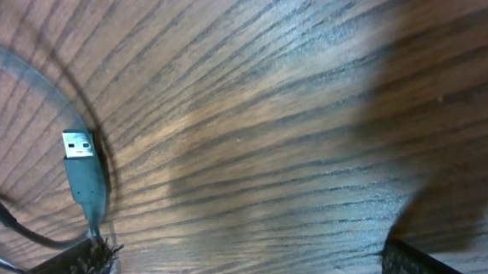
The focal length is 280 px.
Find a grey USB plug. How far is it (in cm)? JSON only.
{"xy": [81, 161], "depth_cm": 13.2}
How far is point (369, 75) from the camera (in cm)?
7.8
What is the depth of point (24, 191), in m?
0.186
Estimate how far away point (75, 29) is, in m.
0.110
